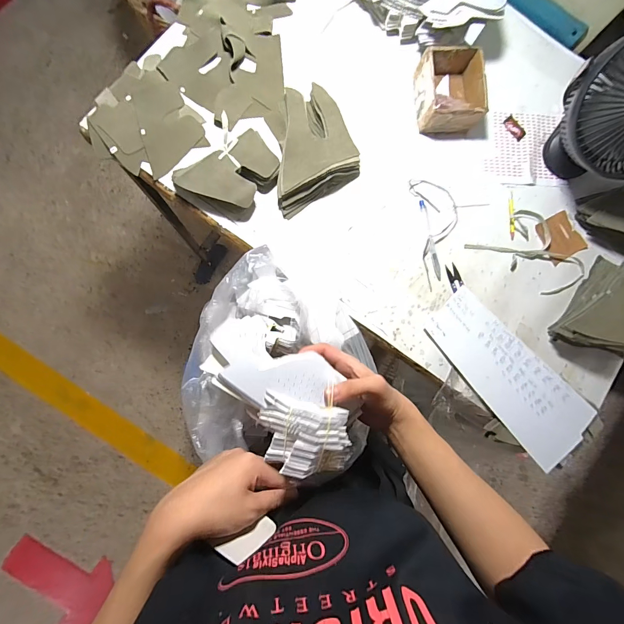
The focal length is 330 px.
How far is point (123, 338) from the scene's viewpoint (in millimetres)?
1307

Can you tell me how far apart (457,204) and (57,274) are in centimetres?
148.0

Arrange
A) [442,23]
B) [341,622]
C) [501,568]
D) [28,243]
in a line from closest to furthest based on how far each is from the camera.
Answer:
[341,622] < [501,568] < [442,23] < [28,243]

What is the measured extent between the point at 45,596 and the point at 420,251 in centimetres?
182.2

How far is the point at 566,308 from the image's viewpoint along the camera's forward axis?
61.0cm

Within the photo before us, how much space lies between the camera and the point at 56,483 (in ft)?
4.082

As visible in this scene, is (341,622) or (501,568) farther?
(501,568)

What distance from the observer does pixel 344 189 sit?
0.599 m

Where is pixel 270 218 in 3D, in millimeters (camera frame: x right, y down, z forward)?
(-72, -163, 578)

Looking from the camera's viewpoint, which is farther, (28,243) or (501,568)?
(28,243)

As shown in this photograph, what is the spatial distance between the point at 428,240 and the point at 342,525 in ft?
1.535

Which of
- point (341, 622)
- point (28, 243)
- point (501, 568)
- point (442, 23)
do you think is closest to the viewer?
point (341, 622)

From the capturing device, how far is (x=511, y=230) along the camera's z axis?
61.9 cm

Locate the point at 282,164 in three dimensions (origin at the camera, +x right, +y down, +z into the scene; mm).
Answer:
(-50, -248, 552)

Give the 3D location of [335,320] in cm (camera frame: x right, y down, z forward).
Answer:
(3.7, 1.3, 50.9)

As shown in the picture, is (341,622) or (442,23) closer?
(341,622)

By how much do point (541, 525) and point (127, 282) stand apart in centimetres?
208.6

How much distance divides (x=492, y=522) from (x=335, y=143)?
569mm

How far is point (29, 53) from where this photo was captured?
4.640ft

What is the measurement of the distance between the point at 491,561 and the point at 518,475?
4.476ft

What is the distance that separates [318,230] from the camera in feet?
1.936

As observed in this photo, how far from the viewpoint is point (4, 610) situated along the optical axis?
4.073 feet

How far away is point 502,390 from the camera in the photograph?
0.566 meters
